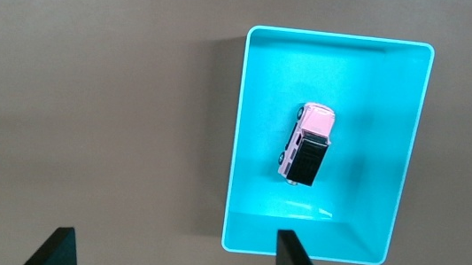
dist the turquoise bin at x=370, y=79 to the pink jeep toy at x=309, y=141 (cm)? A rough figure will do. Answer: 15 centimetres.
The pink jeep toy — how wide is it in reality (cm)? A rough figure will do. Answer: 6 centimetres.
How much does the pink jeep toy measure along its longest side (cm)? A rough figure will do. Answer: 13 centimetres.
